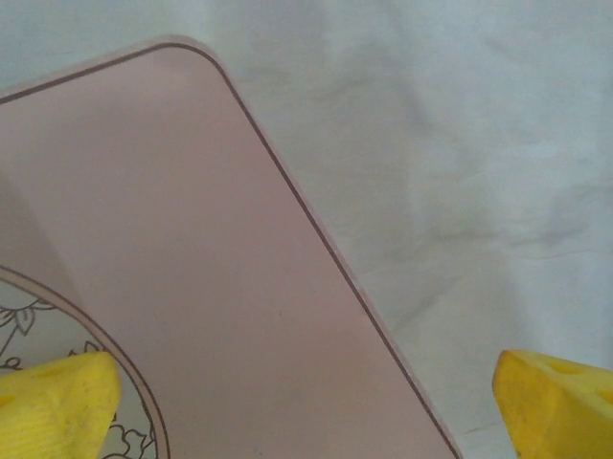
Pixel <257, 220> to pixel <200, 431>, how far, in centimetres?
I'd say 10 centimetres.
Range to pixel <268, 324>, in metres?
0.19 metres.
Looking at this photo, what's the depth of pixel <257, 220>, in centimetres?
About 20 centimetres.
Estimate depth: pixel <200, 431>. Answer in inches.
Depth: 7 inches.
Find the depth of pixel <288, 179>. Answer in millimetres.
Roughly 210 millimetres from the viewpoint.
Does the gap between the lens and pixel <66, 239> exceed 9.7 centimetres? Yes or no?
Yes.
